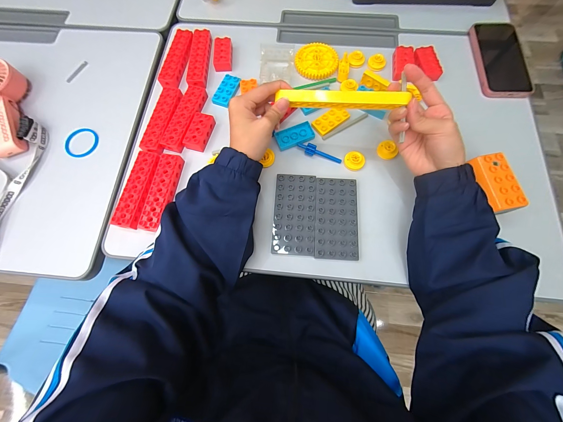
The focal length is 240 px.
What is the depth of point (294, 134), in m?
0.401
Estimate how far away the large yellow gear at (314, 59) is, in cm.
45.0
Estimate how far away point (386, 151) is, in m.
0.379
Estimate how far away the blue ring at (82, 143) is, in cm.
41.4
